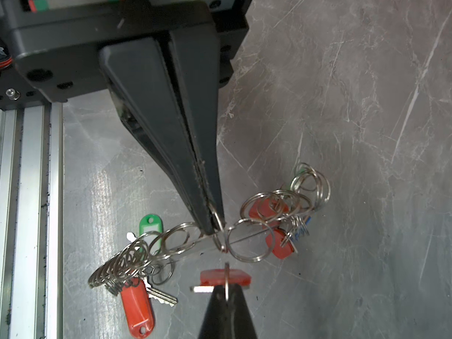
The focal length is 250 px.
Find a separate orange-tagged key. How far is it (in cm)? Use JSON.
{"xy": [135, 298], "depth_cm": 23.1}
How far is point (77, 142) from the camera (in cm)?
28.3
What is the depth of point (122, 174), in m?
0.28
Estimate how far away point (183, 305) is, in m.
0.23
